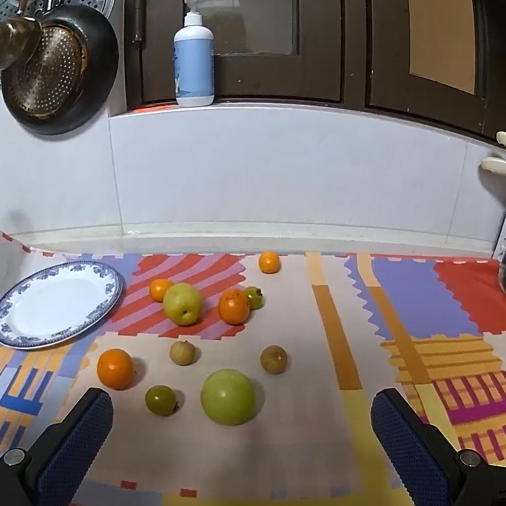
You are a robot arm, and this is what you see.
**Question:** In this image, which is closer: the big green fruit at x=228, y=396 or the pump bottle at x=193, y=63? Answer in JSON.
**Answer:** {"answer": "big green fruit"}

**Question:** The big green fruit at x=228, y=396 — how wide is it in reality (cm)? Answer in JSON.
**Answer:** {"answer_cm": 4.8}

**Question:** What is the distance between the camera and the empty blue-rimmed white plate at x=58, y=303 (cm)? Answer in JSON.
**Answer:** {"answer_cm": 41.4}

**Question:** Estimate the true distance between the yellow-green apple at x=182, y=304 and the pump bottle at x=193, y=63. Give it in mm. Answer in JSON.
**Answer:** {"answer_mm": 344}

